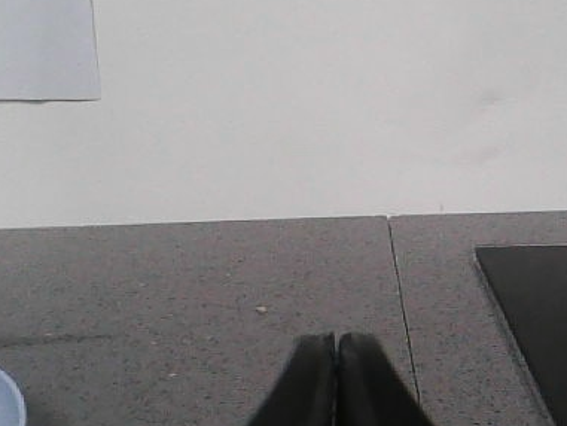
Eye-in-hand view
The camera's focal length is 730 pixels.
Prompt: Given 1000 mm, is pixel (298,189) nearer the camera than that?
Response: Yep.

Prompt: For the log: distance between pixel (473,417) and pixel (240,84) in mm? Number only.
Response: 388

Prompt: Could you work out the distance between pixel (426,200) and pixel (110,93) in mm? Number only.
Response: 294

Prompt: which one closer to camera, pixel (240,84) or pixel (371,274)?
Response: pixel (371,274)

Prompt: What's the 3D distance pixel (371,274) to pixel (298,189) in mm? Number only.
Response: 160

